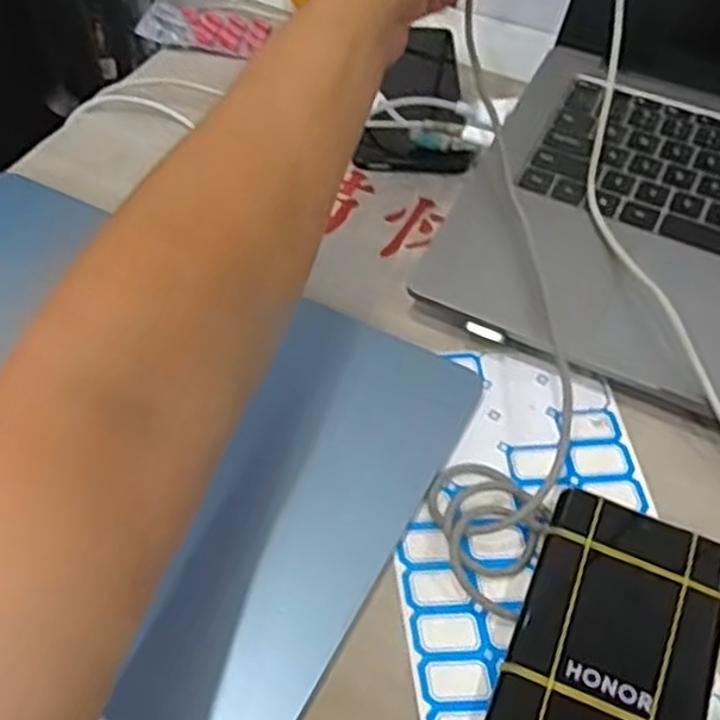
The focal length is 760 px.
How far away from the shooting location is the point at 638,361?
14.83 inches

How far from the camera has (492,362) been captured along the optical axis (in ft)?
1.296

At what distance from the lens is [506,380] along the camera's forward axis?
38.8 cm

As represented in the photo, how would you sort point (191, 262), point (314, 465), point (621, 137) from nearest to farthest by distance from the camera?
1. point (191, 262)
2. point (314, 465)
3. point (621, 137)

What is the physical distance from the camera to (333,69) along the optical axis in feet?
1.057

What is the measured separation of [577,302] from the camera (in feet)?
1.294

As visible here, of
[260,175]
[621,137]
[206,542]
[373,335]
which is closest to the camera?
[260,175]

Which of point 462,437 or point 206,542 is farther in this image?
point 462,437

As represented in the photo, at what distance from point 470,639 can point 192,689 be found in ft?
0.365

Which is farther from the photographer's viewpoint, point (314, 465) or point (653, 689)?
point (314, 465)

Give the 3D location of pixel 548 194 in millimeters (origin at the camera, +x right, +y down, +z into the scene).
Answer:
(100, -87, 437)

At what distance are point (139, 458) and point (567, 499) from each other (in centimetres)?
19.4

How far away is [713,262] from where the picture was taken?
41.7cm

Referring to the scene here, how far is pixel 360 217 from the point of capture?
46.3 centimetres

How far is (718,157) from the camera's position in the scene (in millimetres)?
460

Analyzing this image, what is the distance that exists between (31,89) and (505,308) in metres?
0.433

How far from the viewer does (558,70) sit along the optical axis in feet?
1.628

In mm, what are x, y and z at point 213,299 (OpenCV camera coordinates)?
(-48, -18, 241)

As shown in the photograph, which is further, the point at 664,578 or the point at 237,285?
the point at 664,578

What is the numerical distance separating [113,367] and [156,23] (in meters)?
0.460

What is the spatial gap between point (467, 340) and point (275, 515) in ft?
0.481

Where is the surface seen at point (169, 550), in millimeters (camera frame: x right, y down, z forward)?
(-57, 58, 217)

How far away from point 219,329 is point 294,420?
11.4 cm
